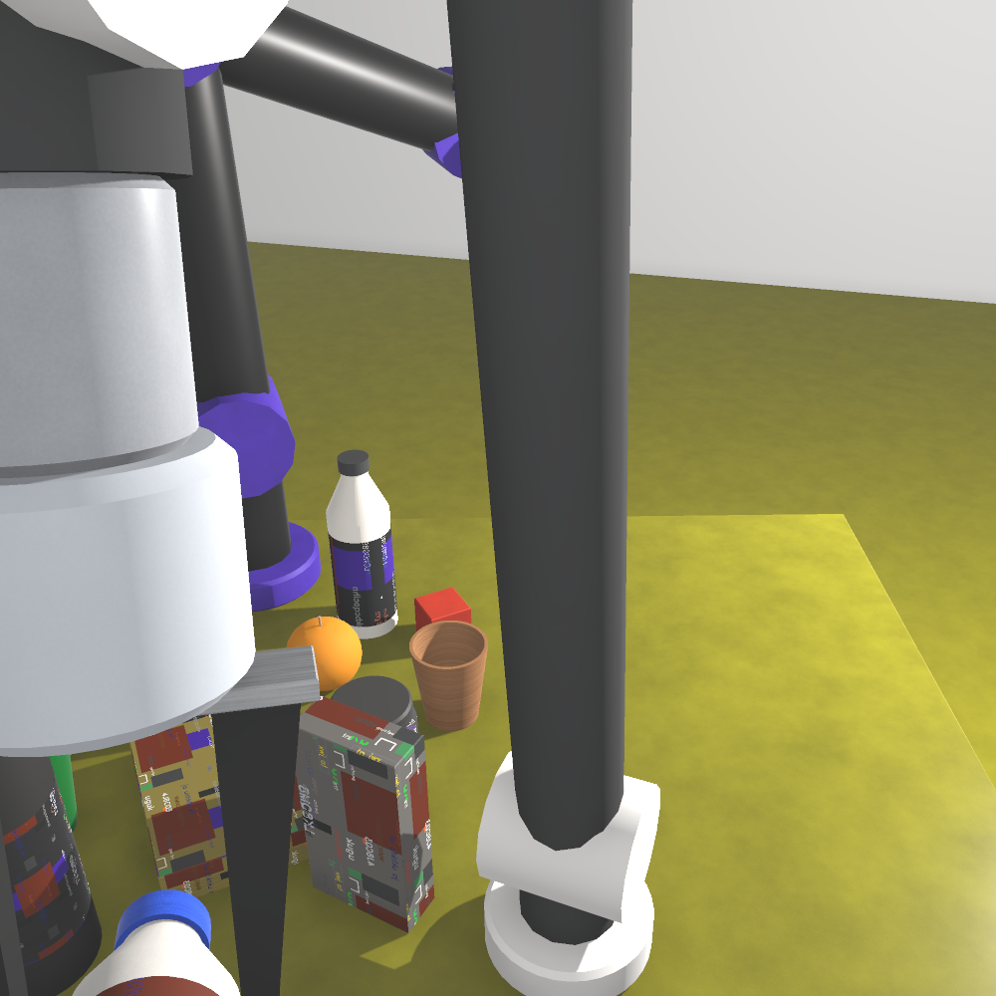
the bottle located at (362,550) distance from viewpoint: 40 inches.
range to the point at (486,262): 17 inches.
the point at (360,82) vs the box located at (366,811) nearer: The box located at (366,811).
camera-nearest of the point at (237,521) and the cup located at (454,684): The point at (237,521).
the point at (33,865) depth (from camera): 27 inches.
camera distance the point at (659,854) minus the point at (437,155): -12 inches.
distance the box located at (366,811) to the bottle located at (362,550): 13 inches.
